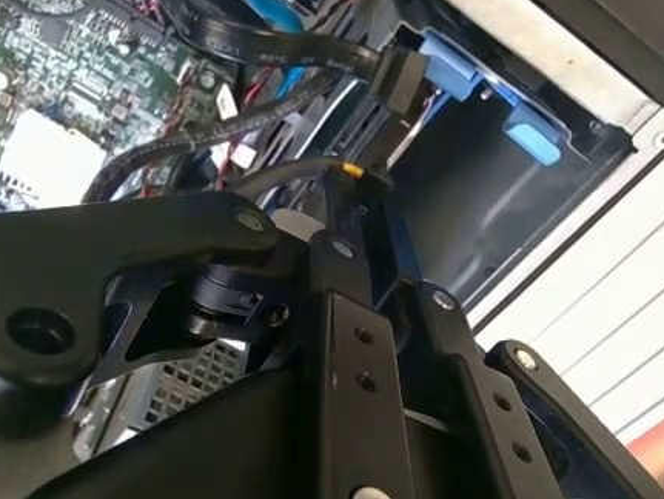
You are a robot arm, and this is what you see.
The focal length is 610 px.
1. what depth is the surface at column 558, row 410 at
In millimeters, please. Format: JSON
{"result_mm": 108}
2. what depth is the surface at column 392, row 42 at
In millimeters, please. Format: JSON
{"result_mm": 155}
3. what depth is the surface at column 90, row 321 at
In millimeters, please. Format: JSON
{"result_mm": 74}
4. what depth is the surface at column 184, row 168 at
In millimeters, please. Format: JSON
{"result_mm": 279}
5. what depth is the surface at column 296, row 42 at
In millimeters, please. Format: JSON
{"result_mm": 126}
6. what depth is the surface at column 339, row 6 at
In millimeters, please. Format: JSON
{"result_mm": 205}
